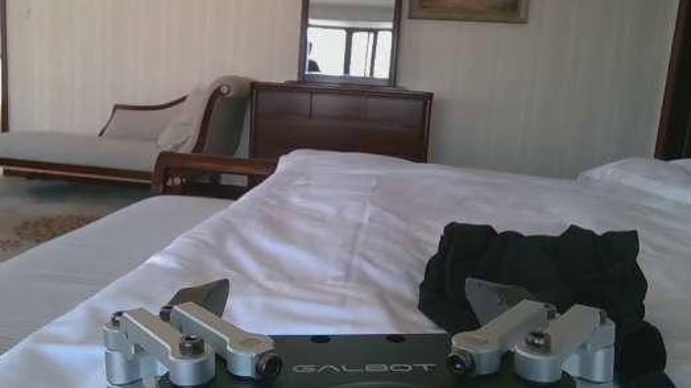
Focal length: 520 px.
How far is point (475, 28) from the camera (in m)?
3.514
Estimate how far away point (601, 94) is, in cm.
345.8
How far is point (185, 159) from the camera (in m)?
1.892
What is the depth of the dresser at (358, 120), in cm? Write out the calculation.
True span ≈ 111.5 cm
Edges: (251, 119), (429, 122)
Span in pixels = √((429 − 251)² + (122 − 119)²) = 178 px
Distance from the camera = focal length × true span ÷ span in pixels = 520 × 111.5 ÷ 178 = 325.7 cm
